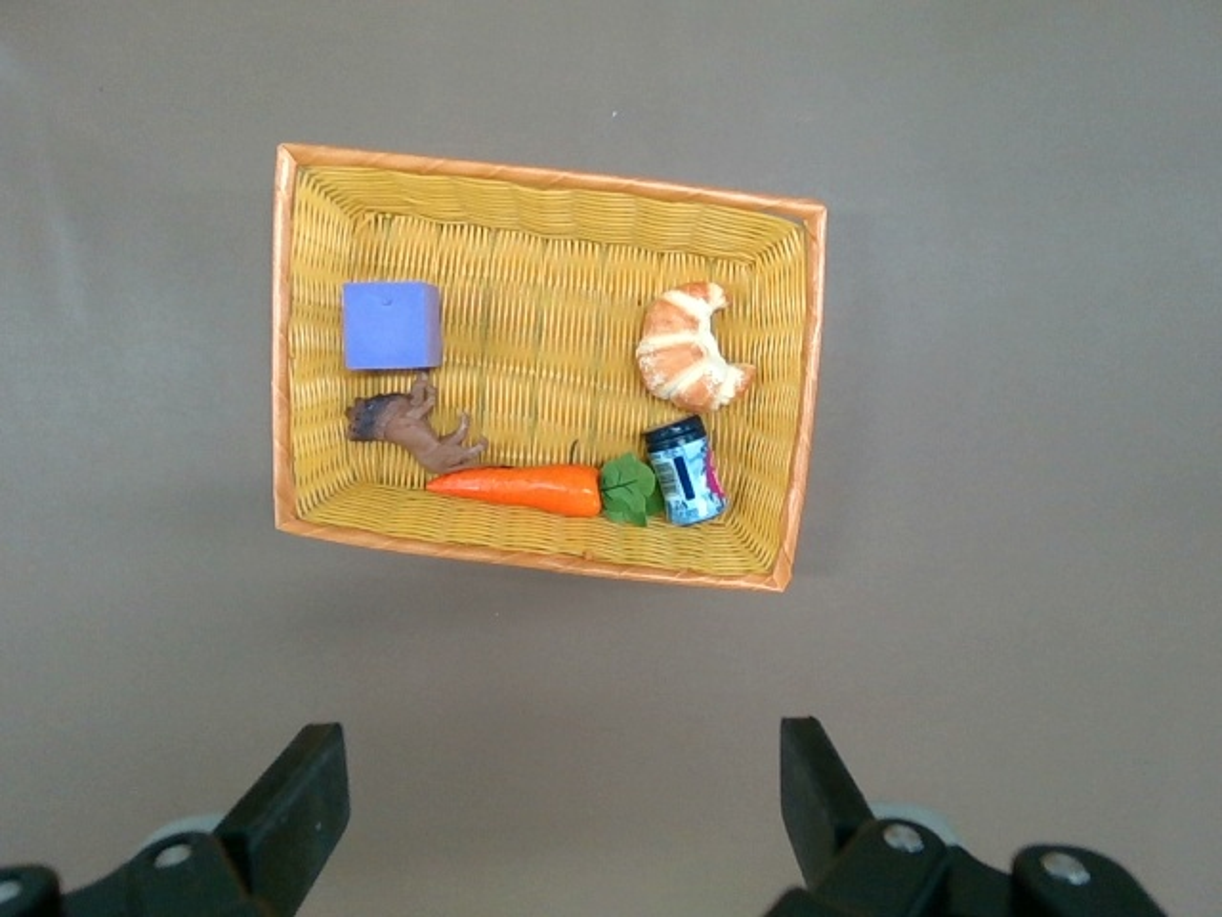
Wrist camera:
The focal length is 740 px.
Would you mind estimating how wide the yellow basket is?
about 39.7 centimeters
